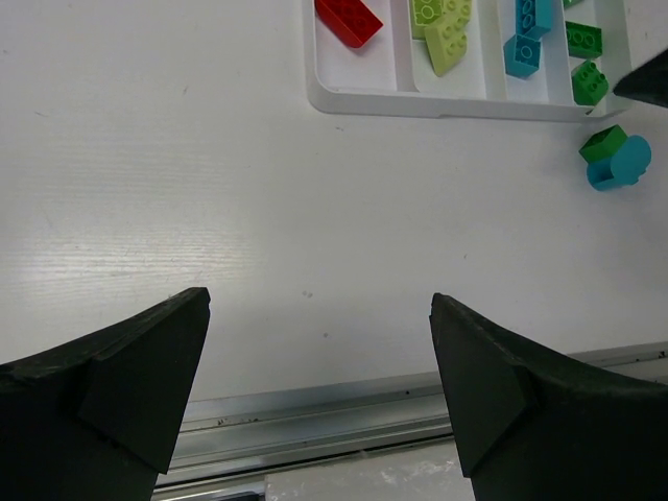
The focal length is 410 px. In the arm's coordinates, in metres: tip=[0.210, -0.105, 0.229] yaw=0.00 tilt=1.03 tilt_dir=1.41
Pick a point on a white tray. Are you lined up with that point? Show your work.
White tray: at (386, 77)
Where the gripper would land if lowered straight down: (263, 302)
Error right in the picture ≈ 0.114 m
Error up in the picture ≈ 0.223 m
Picture right, in the arm's axes = (cos(yaw), sin(yaw)) = (cos(0.00), sin(0.00)) = (1.000, 0.000)
Picture up, in the arm's axes = (-sin(yaw), cos(yaw)) = (0.000, 1.000)
Move = error right · picture right + error up · picture up = 0.114 · (1.000, 0.000) + 0.223 · (0.000, 1.000) = (0.114, 0.223) m
Target = tip + move = (0.210, -0.105) + (0.114, 0.223) = (0.324, 0.118) m
Distance to move = √(0.114² + 0.223²) = 0.250 m
Lined up (within 0.02 m)? 0.250 ≥ 0.02, so no
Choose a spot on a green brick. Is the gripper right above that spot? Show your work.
Green brick: at (603, 143)
Where the gripper would land if lowered straight down: (263, 302)
Error right in the picture ≈ 0.348 m
Error up in the picture ≈ 0.169 m
Picture right, in the arm's axes = (cos(yaw), sin(yaw)) = (cos(0.00), sin(0.00)) = (1.000, 0.000)
Picture up, in the arm's axes = (-sin(yaw), cos(yaw)) = (0.000, 1.000)
Move = error right · picture right + error up · picture up = 0.348 · (1.000, 0.000) + 0.169 · (0.000, 1.000) = (0.348, 0.169) m
Target = tip + move = (0.210, -0.105) + (0.348, 0.169) = (0.558, 0.064) m
Distance to move = √(0.348² + 0.169²) = 0.387 m
Lined up (within 0.02 m)? 0.387 ≥ 0.02, so no
